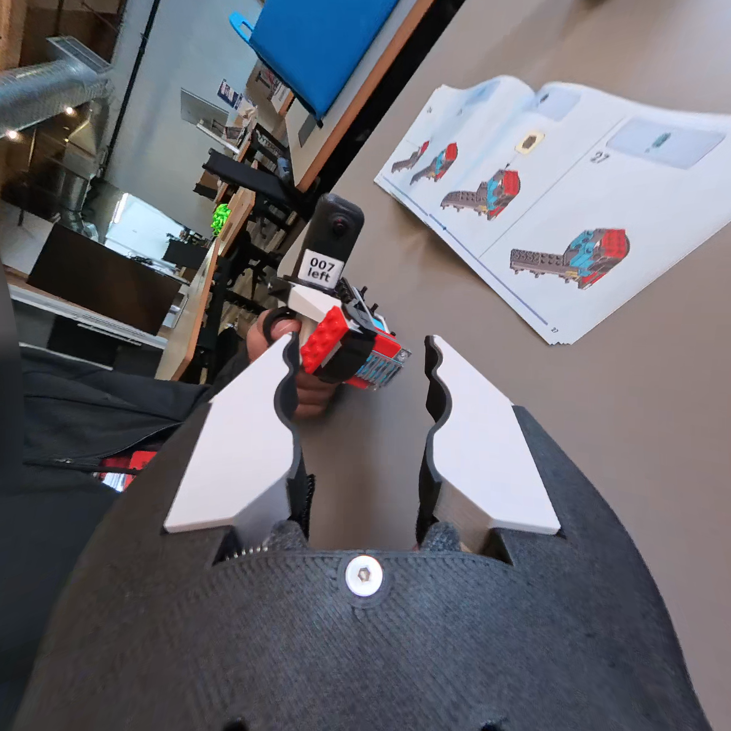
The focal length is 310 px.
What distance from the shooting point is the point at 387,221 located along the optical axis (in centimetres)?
37.5

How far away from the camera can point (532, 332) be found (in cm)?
19.2

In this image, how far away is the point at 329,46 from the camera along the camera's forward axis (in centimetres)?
88.0

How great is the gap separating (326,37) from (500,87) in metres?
0.937

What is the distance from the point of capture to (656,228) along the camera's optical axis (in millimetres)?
161

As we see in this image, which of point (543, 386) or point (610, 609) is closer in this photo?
point (610, 609)

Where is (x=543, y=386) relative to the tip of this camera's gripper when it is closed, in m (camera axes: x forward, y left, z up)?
(0.023, -0.103, -0.027)

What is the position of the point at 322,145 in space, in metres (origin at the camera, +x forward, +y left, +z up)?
(0.913, 0.129, 0.655)

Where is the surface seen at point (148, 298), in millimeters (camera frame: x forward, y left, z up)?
(2082, 1474, 454)

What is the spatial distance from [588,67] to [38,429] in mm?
573

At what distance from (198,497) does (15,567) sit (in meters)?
0.304

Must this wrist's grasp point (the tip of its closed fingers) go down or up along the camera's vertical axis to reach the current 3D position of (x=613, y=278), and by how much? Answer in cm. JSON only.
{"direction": "up", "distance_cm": 3.3}

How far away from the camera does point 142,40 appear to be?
4.505 meters

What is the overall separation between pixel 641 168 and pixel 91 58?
22.092 ft

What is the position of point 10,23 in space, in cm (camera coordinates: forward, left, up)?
(290.0, 336.1, 323.1)

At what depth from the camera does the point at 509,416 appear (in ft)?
0.295

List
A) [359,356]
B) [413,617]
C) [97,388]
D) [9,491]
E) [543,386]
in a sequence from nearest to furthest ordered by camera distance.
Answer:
1. [413,617]
2. [359,356]
3. [543,386]
4. [9,491]
5. [97,388]

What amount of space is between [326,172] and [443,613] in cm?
134.5

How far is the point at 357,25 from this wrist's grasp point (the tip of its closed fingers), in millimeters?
1175

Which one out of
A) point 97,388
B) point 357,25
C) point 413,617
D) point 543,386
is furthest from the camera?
point 357,25

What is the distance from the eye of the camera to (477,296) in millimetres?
234

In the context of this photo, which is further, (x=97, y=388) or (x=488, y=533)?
(x=97, y=388)

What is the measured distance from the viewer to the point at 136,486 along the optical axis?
2.65 inches

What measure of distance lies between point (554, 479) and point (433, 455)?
28mm

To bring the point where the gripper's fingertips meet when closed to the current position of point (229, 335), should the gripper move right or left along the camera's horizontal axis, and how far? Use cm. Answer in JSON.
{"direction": "left", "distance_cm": 99.8}

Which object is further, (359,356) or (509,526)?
(359,356)

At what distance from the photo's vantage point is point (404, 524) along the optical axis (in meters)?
0.212
